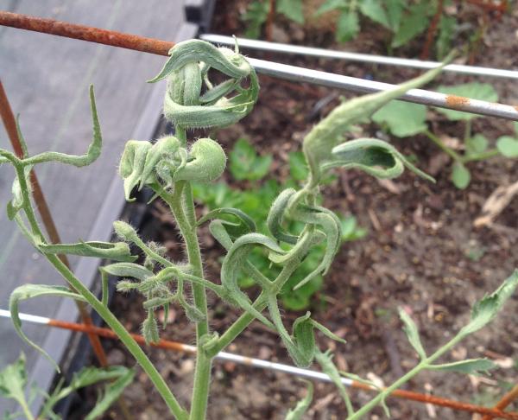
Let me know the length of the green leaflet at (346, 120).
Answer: Approx. 5.3 cm.
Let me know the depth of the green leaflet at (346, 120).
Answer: Approx. 29.3 cm.
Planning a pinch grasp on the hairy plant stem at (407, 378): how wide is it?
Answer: Approx. 0.4 cm.
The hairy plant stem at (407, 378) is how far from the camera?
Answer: Approx. 46.2 cm.
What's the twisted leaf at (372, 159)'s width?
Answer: Approx. 1.3 cm.
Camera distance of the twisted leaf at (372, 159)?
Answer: Approx. 33.3 cm.
